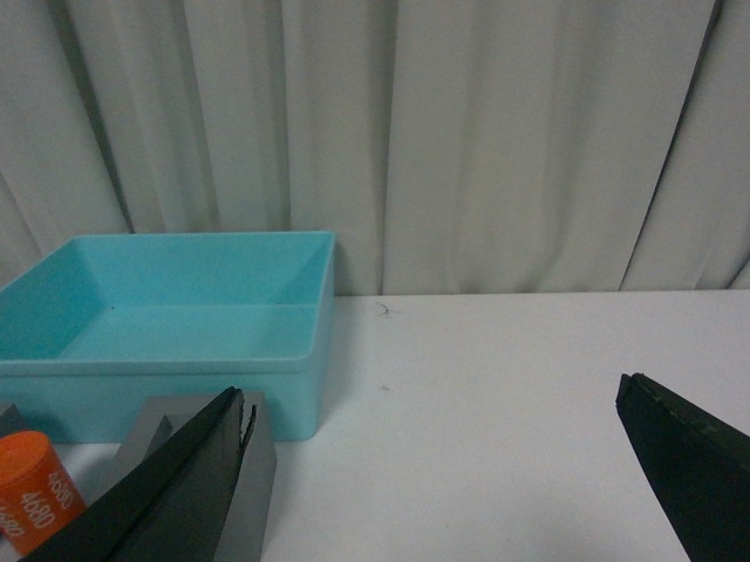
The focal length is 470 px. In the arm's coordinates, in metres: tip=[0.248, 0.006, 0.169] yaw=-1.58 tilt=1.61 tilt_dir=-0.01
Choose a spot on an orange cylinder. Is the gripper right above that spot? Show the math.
Orange cylinder: pixel (40, 498)
Spot straight below the gripper: below the picture
Gap right in the picture ~ -0.234 m
Gap up in the picture ~ 0.127 m
Picture right, in the arm's axes = (cos(yaw), sin(yaw)) = (cos(-1.58), sin(-1.58)) = (-0.009, -1.000)
Picture up, in the arm's axes = (-sin(yaw), cos(yaw)) = (1.000, -0.009)
Move = gap right * picture right + gap up * picture up = -0.234 * (-0.009, -1.000) + 0.127 * (1.000, -0.009) = (0.129, 0.233) m
New position = tip + move = (0.248, 0.006) + (0.129, 0.233) = (0.377, 0.239) m
Length of the move = sqrt(0.129**2 + 0.233**2) = 0.266 m
Lined up (within 0.02 m)? 0.266 >= 0.02, so no
